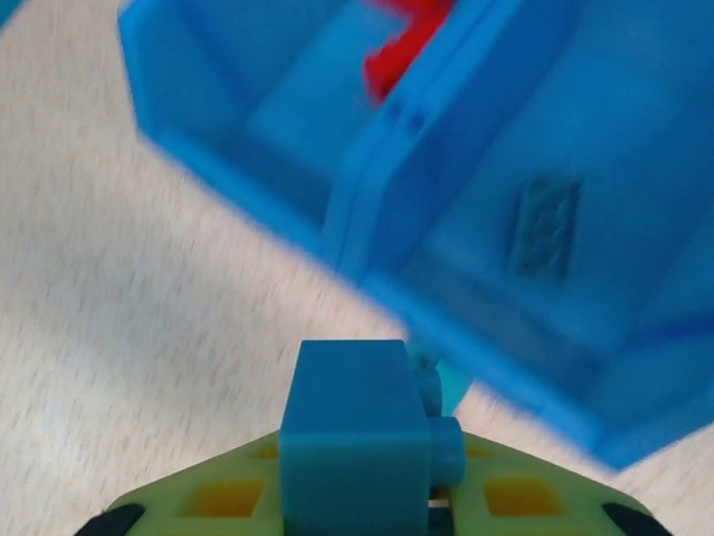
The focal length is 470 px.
Relative to the spot at pixel (549, 487), the spot at pixel (685, 79) is further back by 21.1 cm.
Relative to the spot at pixel (335, 530), the spot at pixel (618, 412) is further back by 13.2 cm.
Relative to the spot at pixel (567, 490), the spot at pixel (279, 304) is further back by 23.2 cm.
From the camera's viewpoint, the farther of the light blue lego near (351, 460) and the spot at pixel (703, 16) is the spot at pixel (703, 16).
